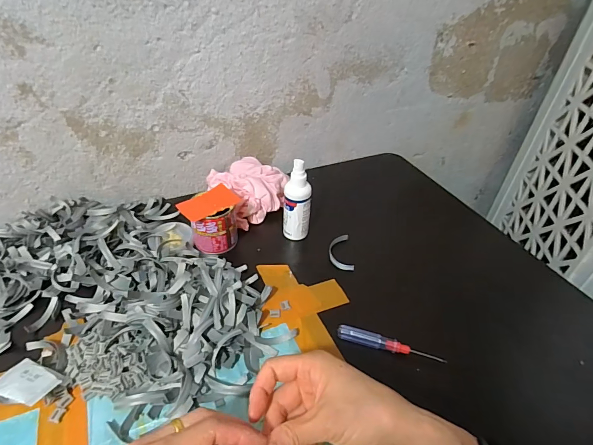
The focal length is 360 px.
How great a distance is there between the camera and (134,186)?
58.3 centimetres

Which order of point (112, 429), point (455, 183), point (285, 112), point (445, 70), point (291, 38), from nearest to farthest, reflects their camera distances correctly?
point (112, 429) → point (291, 38) → point (285, 112) → point (445, 70) → point (455, 183)

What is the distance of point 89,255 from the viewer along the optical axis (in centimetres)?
47.3

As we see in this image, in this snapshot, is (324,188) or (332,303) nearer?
(332,303)

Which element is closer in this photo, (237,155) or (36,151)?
(36,151)

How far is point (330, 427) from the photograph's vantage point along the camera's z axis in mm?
265

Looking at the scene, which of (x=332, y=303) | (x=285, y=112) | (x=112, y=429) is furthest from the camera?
(x=285, y=112)

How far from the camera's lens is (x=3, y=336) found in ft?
1.29

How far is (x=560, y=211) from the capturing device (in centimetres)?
70.2

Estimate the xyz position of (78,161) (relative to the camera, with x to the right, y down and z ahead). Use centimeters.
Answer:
(-32.8, -9.1, 52.5)

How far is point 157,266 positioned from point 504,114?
87.5 cm

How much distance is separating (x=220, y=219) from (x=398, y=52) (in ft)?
1.49

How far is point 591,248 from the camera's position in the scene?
0.61 metres

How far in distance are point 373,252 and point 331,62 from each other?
32.9 cm

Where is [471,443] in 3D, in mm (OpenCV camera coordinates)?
(132, 167, 274)

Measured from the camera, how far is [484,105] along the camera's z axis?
847 mm

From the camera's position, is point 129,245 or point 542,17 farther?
point 542,17

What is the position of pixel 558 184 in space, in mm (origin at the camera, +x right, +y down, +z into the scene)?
(512, -74, 713)

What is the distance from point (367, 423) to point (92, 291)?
373mm

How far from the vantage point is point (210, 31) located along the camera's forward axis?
49.8 centimetres

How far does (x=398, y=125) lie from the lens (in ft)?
2.51

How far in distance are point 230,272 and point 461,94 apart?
63.9cm

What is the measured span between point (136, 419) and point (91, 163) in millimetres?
376
